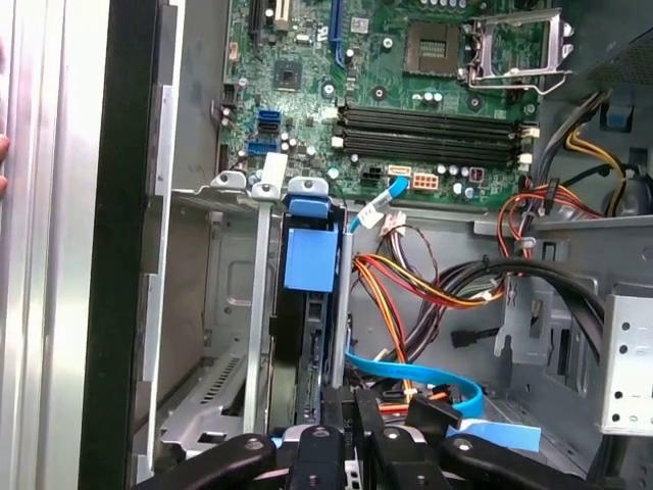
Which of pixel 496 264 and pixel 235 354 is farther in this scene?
pixel 235 354

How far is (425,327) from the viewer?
0.268 metres

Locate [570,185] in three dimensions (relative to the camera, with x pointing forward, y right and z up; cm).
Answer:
(32.5, 19.9, 5.3)

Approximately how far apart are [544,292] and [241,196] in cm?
21.4

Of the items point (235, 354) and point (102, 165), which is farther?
point (235, 354)

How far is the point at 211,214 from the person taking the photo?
0.319m

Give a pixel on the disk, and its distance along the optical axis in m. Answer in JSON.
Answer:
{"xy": [304, 307], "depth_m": 0.180}

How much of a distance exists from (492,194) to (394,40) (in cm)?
14.2

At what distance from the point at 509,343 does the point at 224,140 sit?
256 mm

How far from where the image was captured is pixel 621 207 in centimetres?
32.6

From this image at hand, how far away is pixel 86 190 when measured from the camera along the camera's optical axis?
1.079 feet

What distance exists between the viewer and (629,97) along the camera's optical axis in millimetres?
307

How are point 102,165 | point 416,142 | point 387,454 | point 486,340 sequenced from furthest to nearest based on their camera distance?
point 486,340
point 416,142
point 102,165
point 387,454

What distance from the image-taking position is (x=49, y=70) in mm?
325

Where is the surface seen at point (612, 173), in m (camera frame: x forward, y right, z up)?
(0.326, 0.234, 0.063)

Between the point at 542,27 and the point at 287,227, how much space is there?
10.94 inches

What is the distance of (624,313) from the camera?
172 millimetres

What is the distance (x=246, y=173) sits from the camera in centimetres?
31.0
